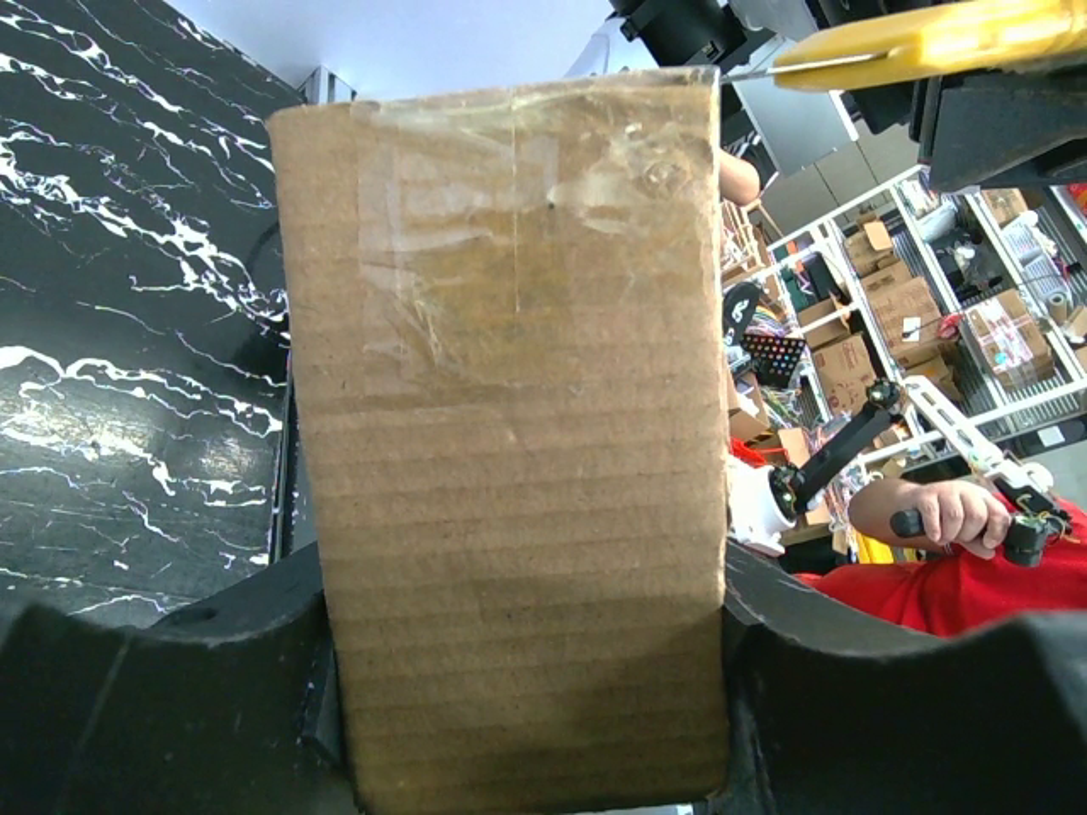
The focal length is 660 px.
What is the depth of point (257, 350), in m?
0.516
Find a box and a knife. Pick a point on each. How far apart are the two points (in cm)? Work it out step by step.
Box: at (510, 425), depth ≈ 8.3 cm
Knife: at (926, 34), depth ≈ 8.1 cm
Offset in the image plane ≈ 7.0 cm
Depth offset = 8.3 - 8.1 = 0.2 cm
Straight-line distance = √(offset in the image plane² + depth offset²) = √(7.0² + 0.2²) = 7.0 cm
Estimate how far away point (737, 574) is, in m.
0.094
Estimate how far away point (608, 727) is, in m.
0.088
